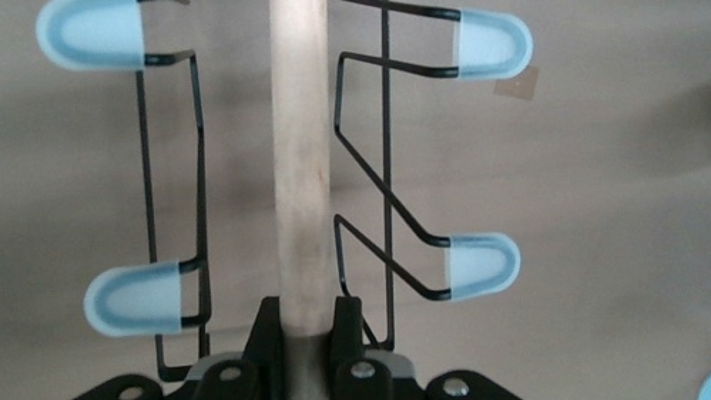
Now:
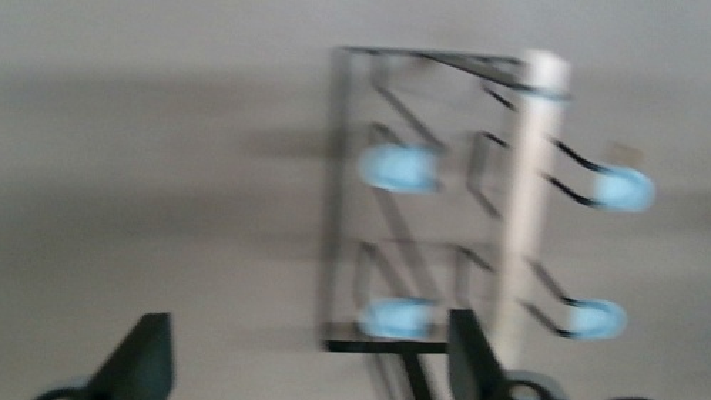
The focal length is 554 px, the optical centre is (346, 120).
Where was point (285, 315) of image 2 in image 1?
hidden
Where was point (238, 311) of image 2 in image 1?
hidden
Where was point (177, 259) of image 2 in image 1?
[21, 257]
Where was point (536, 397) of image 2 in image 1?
on the gripper
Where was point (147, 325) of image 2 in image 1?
on the gripper
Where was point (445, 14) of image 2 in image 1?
out of view
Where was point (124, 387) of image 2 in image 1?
on the gripper
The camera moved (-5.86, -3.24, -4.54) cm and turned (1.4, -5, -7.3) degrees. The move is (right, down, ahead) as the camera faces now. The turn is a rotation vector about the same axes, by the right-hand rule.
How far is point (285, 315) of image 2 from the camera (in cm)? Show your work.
In image 1: hidden, so can't triangulate
Depth: about 41.8 cm
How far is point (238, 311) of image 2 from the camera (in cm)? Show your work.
In image 1: hidden, so can't triangulate
Depth: about 41.4 cm
